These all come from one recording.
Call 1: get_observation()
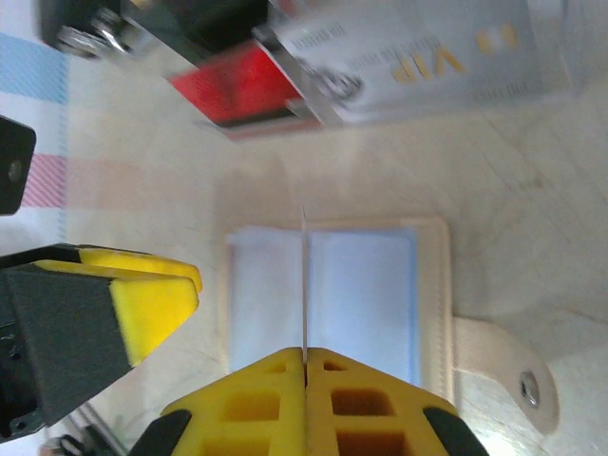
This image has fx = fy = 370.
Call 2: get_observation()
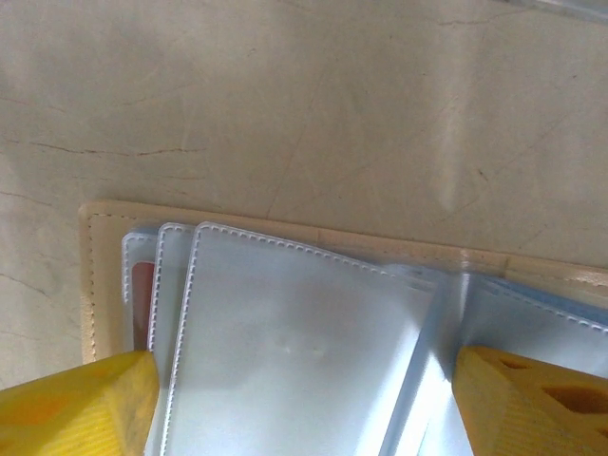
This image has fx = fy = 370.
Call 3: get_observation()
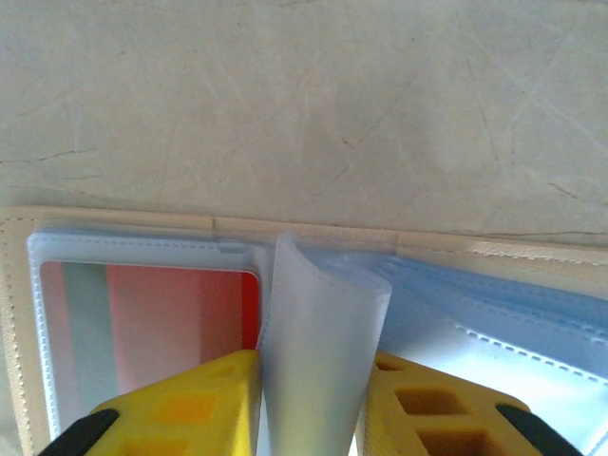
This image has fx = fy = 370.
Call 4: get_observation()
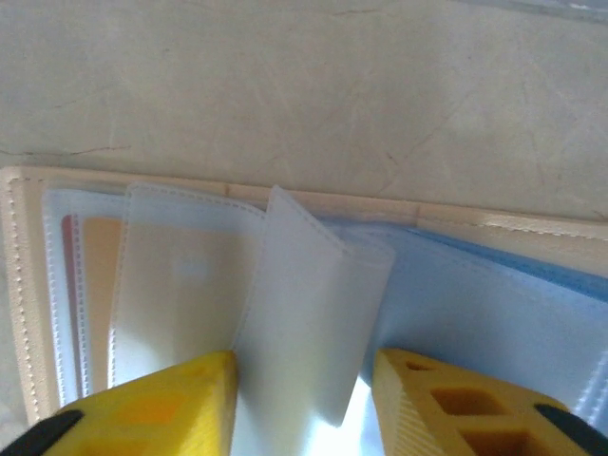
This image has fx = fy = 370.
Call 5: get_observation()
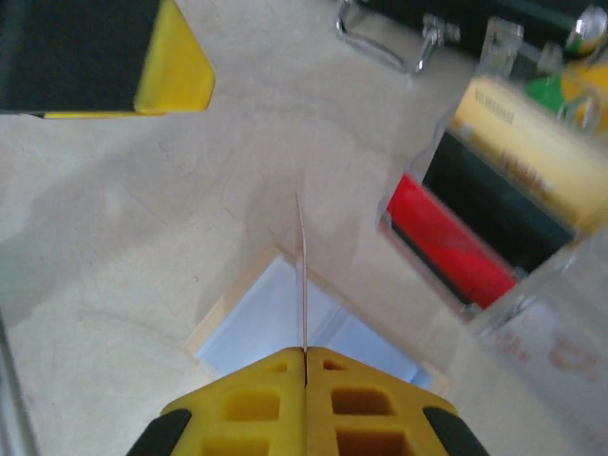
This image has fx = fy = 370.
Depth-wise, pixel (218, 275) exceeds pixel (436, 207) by 3.1 inches.
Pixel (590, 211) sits 6.8 inches from the camera.
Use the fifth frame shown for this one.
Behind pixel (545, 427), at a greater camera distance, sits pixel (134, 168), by 6.1 inches.
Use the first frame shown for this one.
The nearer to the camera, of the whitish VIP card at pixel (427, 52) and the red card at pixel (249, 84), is the whitish VIP card.
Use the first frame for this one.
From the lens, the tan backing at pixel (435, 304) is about 6.1 inches away.
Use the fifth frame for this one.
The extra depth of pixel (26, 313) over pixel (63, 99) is 9.3 inches.
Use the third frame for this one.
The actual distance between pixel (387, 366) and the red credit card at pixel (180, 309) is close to 2.0 inches.
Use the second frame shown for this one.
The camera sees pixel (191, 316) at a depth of 3.6 inches.
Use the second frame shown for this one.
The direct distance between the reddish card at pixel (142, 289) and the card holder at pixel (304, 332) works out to 1.7 inches.
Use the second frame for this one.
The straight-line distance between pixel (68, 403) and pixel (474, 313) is 3.4 inches.
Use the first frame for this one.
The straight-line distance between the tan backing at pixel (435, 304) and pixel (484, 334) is 0.8 inches.
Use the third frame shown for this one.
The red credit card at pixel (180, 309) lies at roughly 3.7 inches from the camera.
